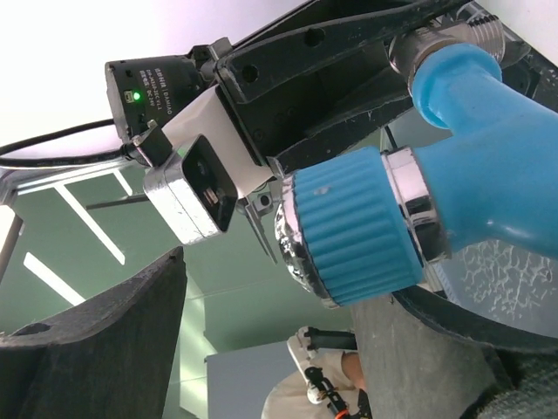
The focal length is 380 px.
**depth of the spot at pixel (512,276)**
Around 50 centimetres.

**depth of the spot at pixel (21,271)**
Around 151 centimetres.

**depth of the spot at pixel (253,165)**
Around 20 centimetres.

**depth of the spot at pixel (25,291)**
Around 161 centimetres.

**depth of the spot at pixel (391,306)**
Around 10 centimetres.

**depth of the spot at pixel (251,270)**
Around 170 centimetres.

